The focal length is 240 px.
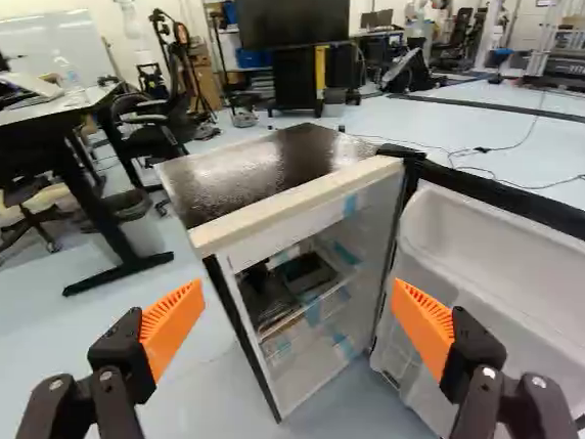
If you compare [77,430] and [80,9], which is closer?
[77,430]

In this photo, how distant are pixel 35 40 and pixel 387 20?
6.605 m

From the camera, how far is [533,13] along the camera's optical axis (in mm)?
5705

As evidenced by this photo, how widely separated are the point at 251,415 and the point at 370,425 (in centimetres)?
38.8

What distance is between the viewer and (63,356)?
1028mm

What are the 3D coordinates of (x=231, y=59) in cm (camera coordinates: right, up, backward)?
(-114.6, 300.7, -475.2)

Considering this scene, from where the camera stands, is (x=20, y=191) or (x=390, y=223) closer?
(x=390, y=223)

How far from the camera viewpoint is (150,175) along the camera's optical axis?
2577mm

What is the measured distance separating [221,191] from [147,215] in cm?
117.4

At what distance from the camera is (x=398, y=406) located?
76.0cm

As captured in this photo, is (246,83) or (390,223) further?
(246,83)

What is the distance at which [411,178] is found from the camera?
1.635ft

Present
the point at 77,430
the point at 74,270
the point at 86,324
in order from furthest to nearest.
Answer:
the point at 74,270
the point at 86,324
the point at 77,430

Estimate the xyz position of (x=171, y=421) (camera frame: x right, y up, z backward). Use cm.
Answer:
(-40.9, -68.0, -79.6)

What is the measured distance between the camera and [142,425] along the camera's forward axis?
792mm

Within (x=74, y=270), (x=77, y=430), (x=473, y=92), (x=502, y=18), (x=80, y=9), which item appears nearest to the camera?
(x=77, y=430)

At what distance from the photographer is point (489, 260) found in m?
0.421

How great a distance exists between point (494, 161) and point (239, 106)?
13.086ft

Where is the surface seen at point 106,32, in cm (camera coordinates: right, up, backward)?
(-288.0, 290.4, -388.9)

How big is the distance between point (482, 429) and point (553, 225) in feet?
1.371

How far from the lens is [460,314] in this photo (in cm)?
12.5

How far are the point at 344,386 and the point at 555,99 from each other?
5.310 m

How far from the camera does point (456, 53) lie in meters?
6.397
